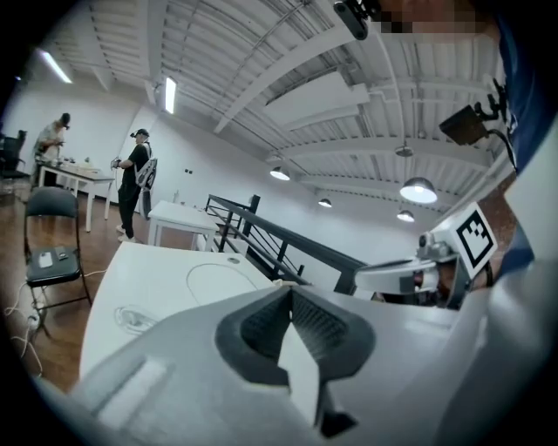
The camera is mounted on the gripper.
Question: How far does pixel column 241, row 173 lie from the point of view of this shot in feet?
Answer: 12.2

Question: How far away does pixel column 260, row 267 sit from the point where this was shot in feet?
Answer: 10.7

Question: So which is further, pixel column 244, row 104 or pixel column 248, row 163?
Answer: pixel column 248, row 163

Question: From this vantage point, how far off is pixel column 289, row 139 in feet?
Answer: 9.6

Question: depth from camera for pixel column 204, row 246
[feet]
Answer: 6.0

